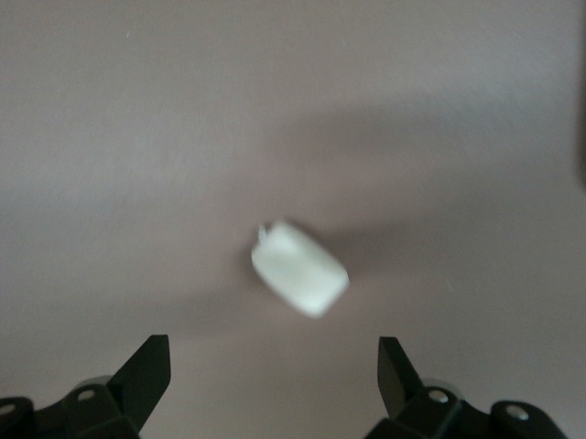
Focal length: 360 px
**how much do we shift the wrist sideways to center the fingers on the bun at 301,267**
Right by 14mm.

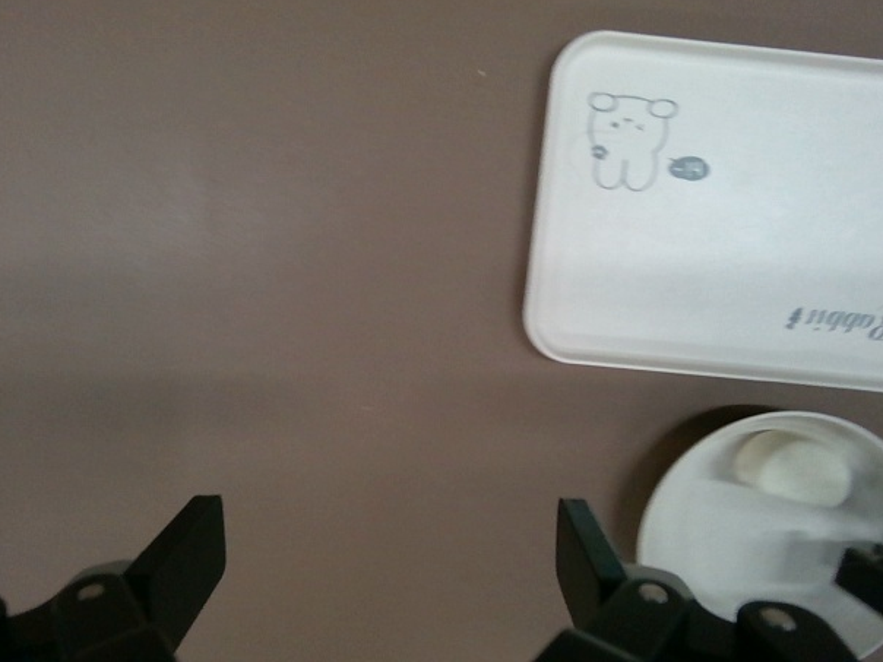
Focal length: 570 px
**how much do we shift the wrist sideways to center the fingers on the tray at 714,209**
Right by 209mm.

